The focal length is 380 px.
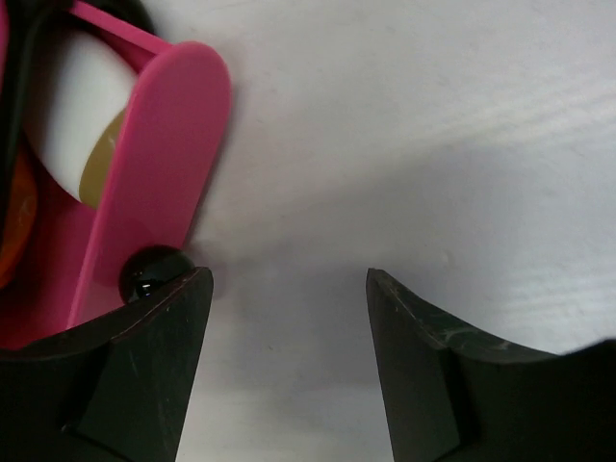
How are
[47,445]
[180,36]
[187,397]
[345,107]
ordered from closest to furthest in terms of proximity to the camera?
[47,445] → [187,397] → [345,107] → [180,36]

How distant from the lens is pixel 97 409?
0.070 meters

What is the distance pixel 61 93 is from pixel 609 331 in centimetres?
21.4

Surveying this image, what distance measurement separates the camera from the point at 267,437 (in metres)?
0.183

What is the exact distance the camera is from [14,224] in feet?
0.554

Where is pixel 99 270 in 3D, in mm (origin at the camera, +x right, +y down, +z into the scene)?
(-69, 12, 129)

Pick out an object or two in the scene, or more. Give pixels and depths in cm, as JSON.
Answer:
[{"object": "pink drawer", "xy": [159, 164], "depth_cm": 13.7}]

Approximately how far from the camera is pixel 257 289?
0.572ft

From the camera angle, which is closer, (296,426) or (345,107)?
(345,107)

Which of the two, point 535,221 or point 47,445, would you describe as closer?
point 47,445

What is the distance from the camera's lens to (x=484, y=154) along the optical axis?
0.426ft

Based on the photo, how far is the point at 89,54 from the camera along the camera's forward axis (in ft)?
0.472

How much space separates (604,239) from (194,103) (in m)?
0.145

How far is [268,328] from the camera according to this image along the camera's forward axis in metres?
0.175

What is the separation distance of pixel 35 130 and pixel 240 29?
0.095 m

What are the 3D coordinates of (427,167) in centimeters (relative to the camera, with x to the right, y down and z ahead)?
(4.6, -2.4, 13.8)

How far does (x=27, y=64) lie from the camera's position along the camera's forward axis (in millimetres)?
130

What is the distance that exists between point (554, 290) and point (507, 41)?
8.4cm
